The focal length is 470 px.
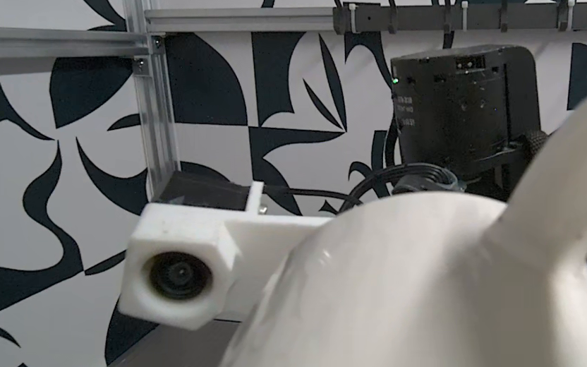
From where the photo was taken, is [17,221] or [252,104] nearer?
[17,221]

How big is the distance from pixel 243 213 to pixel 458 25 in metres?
0.538

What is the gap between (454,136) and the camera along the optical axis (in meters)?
0.203

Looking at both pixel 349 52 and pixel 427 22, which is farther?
pixel 349 52

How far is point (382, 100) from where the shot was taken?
0.707 meters

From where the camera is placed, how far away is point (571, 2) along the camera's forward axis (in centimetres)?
54.1

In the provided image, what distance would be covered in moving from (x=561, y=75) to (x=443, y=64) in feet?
1.646

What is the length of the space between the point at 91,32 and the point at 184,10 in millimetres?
128

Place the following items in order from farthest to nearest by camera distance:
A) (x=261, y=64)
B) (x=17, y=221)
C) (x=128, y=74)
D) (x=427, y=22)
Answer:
(x=128, y=74) > (x=261, y=64) > (x=17, y=221) > (x=427, y=22)

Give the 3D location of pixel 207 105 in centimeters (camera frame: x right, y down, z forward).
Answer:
(-12.5, -11.7, 83.0)

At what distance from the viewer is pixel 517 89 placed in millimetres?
207

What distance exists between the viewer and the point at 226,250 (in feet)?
0.537

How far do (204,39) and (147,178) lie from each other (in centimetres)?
23.4

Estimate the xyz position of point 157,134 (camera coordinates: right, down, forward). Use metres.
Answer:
(-0.203, -0.073, 0.853)

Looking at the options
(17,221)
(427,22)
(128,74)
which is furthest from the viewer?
(128,74)

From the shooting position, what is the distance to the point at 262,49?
76.9 cm

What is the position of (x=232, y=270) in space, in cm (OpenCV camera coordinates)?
(-1.8, 2.7, 16.5)

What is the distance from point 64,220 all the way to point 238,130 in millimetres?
258

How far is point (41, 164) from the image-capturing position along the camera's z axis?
709 millimetres

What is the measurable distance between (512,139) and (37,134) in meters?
0.637

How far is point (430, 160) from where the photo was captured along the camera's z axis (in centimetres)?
21.1

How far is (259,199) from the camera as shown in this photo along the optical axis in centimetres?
18.4
